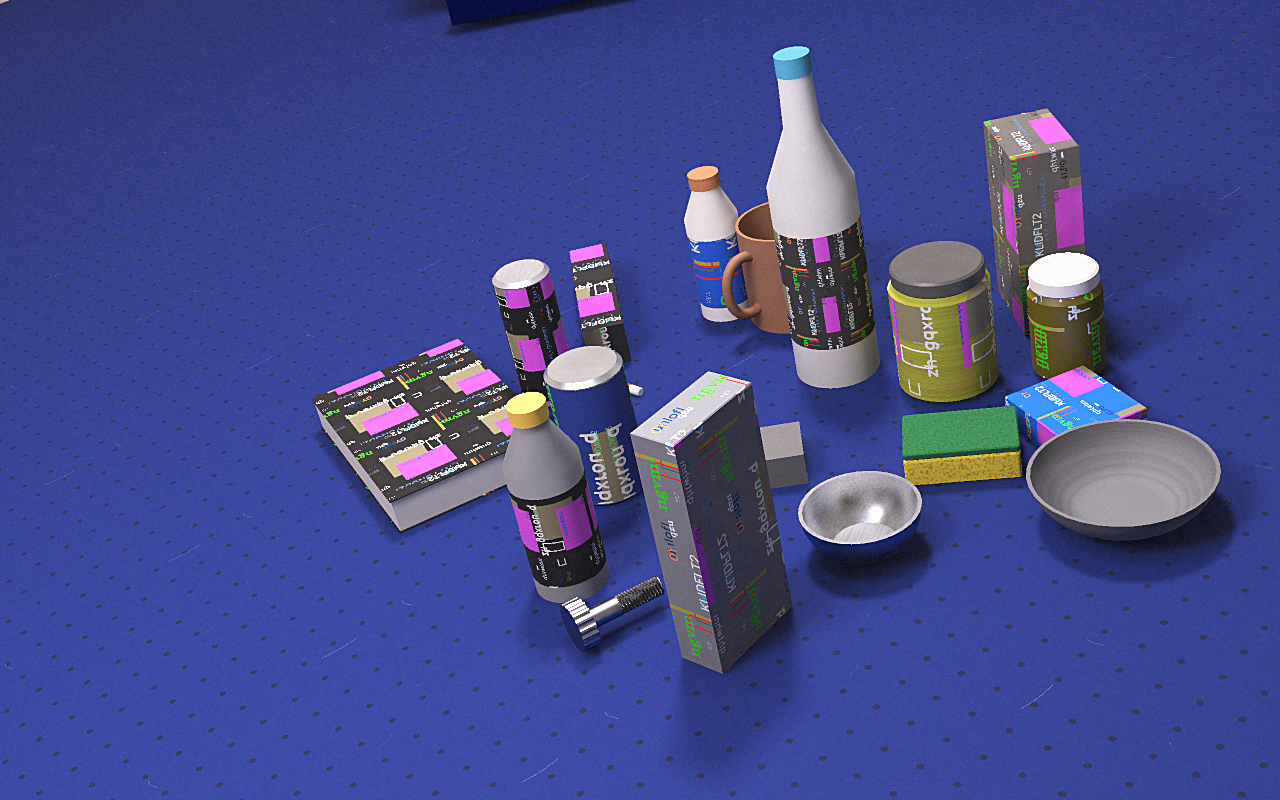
distance camera the bottle located at (819, 239)
No need to be exact.
137cm
Can you tell how far the sponge located at (961, 446) is from the camera? No need to be exact.
128cm
how far away is the bowl located at (1123, 478) from the camera in this shot
No need to be exact.
125cm
In this picture, how far from the camera is the point at (812, 22)? No need to be exact.
229cm
Along the viewing direction, how far away is the point at (829, 242)? No need to be exact.
137cm
The point at (340, 301) or the point at (821, 291), which one's closer?
the point at (821, 291)
